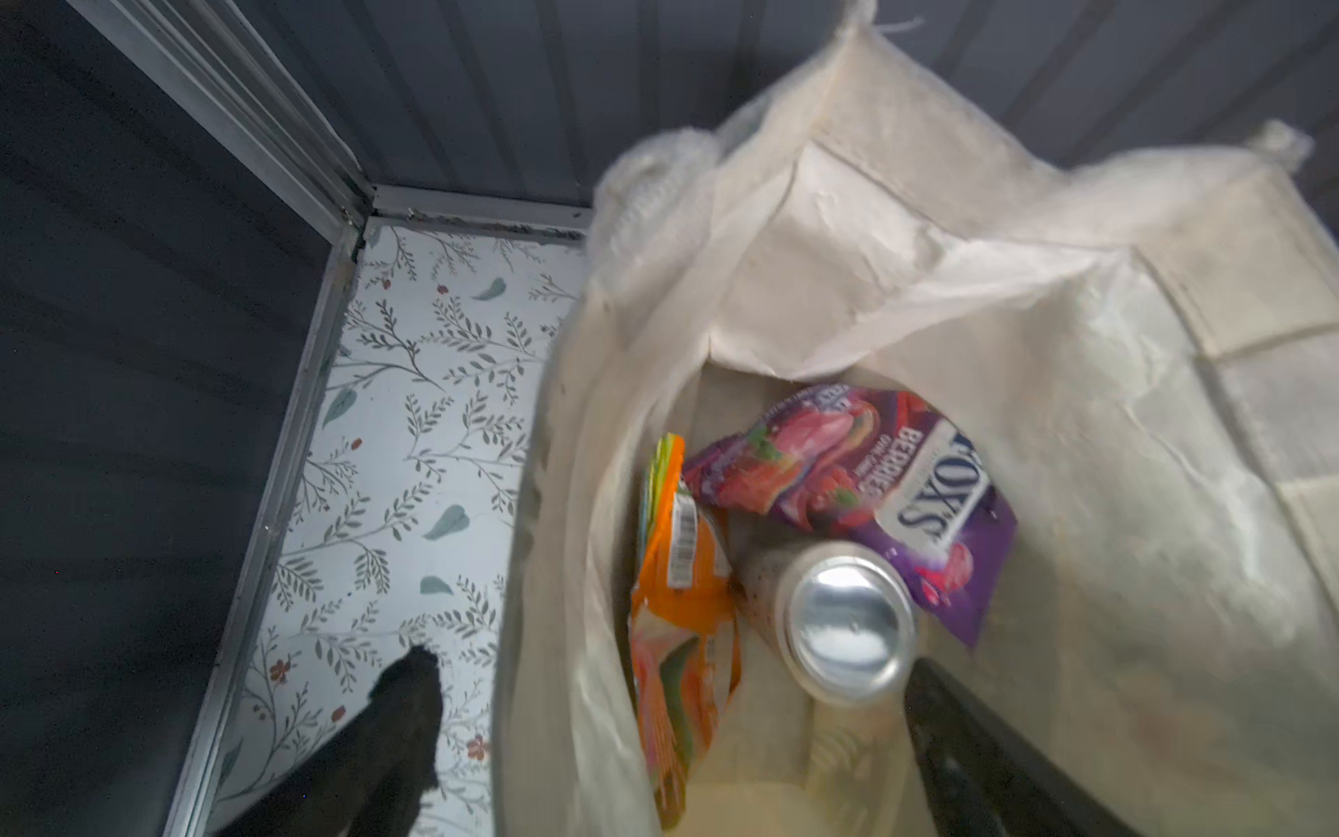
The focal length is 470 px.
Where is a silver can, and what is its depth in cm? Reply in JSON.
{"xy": [825, 600], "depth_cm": 17.9}
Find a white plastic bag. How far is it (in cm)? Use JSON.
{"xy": [1104, 309], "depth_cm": 15.1}
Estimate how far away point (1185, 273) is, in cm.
13.7
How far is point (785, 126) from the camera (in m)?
0.116
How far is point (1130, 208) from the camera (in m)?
0.125
